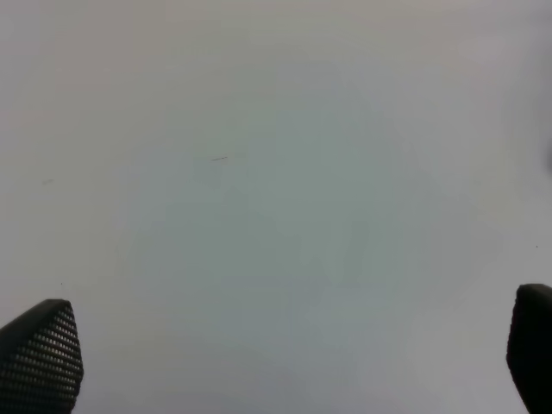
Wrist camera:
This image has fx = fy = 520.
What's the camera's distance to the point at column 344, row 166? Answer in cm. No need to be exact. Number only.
45
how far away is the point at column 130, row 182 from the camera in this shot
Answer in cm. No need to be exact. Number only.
44
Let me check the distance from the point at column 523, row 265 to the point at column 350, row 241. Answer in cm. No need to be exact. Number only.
13
